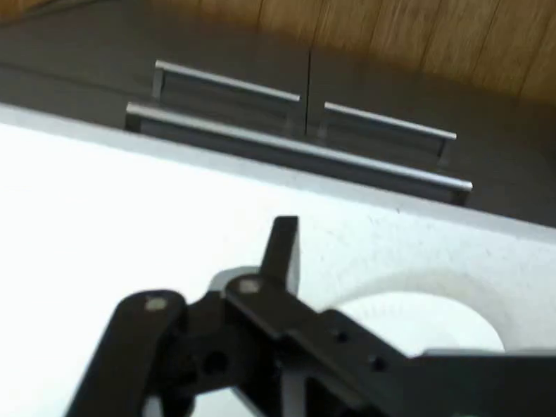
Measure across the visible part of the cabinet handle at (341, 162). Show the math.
Real size ≈ 31.1 cm
Opposite edges: (126, 114), (470, 191)
Size in the image = √((470 - 126)² + (191 - 114)²) = 353 px
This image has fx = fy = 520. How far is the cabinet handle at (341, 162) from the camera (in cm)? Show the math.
Distance from the camera = focal length × real size / size in the image = 520 × 31.1 / 353 = 45.8 cm
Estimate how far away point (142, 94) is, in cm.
56.1
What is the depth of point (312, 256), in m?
0.413
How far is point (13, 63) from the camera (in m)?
0.544
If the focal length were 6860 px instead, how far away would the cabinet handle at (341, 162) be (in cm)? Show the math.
Distance from the camera = focal length × real size / size in the image = 6860 × 31.1 / 353 = 604.4 cm
